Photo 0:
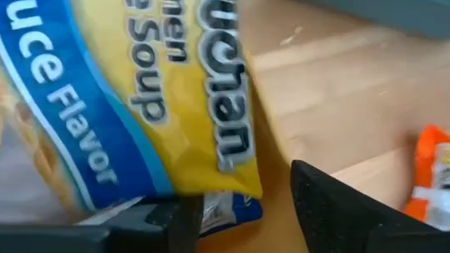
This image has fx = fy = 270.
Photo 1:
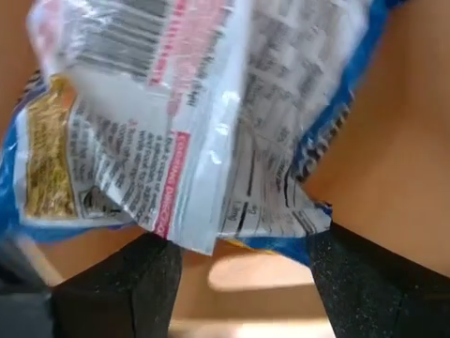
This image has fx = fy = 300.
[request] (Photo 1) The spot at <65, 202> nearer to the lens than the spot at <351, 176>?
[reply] Yes
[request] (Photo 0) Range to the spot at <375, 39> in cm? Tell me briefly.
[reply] 21.3 cm or so.
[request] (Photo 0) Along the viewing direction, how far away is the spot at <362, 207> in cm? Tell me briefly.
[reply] Close to 6.7 cm.
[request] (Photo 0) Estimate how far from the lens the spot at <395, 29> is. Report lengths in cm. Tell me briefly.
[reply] Looks like 21.7 cm.
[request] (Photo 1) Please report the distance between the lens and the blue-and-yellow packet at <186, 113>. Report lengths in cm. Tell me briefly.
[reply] I'd say 8.0 cm.
